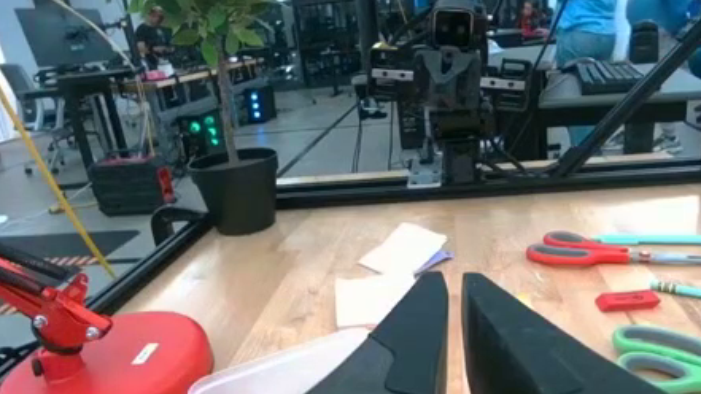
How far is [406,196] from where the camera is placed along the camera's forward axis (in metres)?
0.756

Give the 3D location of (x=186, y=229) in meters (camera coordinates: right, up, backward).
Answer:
(-0.216, -0.044, -0.715)

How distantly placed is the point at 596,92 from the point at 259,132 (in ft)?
13.304

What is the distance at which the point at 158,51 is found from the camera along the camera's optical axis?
4.981 meters

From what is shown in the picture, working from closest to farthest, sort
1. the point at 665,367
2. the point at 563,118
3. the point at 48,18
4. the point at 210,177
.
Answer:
the point at 665,367, the point at 210,177, the point at 563,118, the point at 48,18

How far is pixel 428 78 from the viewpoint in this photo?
0.542m

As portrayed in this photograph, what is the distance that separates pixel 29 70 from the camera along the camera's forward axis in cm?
483.0

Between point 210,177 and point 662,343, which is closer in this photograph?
point 662,343

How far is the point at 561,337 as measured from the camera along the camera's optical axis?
7.2 centimetres

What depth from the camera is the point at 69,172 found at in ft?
15.633

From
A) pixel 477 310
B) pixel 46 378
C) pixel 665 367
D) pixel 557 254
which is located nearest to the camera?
pixel 477 310

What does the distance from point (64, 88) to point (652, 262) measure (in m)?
4.659

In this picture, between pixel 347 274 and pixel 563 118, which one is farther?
pixel 563 118

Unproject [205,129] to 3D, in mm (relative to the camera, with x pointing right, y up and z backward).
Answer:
(-1367, 645, -5126)

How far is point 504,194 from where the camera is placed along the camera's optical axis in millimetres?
729

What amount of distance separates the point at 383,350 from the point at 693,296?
0.455 meters

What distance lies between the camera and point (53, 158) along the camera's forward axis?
4892 millimetres

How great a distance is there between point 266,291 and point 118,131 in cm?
448.8

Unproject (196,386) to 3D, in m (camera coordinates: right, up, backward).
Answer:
(-0.097, -0.120, -0.335)

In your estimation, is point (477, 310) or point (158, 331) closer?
point (477, 310)

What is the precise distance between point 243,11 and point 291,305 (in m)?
0.362

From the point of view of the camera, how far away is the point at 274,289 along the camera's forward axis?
54.6cm

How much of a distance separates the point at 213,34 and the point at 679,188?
640mm
